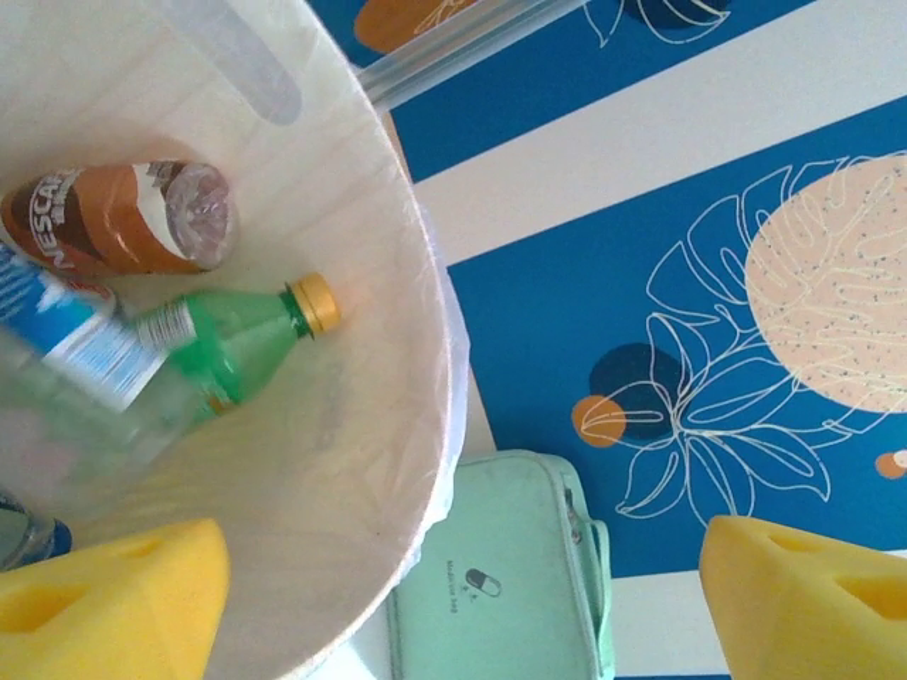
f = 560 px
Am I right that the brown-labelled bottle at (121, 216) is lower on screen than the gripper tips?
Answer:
no
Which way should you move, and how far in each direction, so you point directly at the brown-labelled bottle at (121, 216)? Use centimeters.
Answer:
15.8 left, 1.2 up
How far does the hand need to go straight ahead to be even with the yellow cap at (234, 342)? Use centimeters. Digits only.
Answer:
16.1
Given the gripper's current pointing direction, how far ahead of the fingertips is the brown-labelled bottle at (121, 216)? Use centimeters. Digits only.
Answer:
18.6
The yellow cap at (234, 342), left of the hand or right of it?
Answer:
left
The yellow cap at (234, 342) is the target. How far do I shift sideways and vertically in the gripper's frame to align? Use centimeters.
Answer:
10.4 left, 4.0 down
